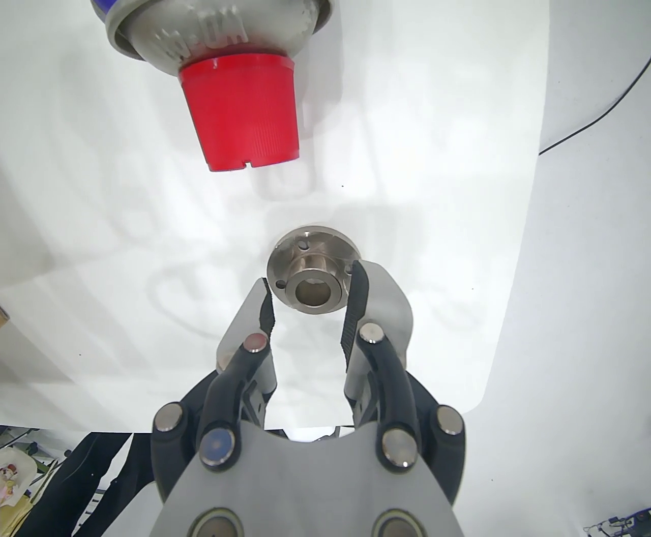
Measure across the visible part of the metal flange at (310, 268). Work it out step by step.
Real span ~ 4.6 cm
Edges: (298, 310), (324, 226)
Span in the image = sqrt((324 - 298)**2 + (310 - 226)**2) = 88 px
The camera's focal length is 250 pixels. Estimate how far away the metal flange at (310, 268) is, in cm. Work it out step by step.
Depth = focal length * real span / span in the image = 250 * 4.6 / 88 = 13.1 cm
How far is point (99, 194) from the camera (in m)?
0.131
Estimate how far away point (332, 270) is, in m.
0.124
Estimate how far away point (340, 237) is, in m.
0.129
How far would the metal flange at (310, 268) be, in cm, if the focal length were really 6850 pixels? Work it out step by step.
Depth = focal length * real span / span in the image = 6850 * 4.6 / 88 = 358.1 cm
